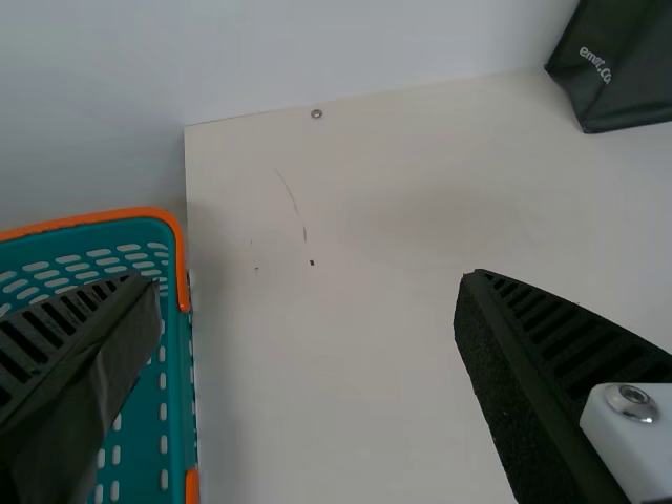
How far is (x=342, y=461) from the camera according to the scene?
0.34 meters

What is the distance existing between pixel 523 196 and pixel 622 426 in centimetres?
43.7

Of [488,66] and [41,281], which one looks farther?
[488,66]

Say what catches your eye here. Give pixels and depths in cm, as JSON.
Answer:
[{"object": "basket", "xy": [180, 421], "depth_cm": 29.9}]

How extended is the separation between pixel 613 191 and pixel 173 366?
1.592 feet

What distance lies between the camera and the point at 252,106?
51.1 centimetres

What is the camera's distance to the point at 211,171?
0.49 meters

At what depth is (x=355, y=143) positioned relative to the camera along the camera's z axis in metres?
0.50

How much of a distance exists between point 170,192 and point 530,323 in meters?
0.61

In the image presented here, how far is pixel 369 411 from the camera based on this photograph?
363mm

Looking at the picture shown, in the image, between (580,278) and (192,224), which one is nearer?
(580,278)

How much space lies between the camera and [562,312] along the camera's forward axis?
0.297ft

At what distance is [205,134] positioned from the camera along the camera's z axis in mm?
512

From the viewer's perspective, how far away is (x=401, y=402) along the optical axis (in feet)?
1.20

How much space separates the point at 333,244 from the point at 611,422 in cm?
38.0

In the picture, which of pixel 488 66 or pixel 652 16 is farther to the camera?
pixel 488 66

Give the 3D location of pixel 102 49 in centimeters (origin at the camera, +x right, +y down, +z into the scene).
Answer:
(-23.7, -19.9, 41.1)

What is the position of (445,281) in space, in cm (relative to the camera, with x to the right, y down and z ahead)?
(11.1, 3.7, 41.5)
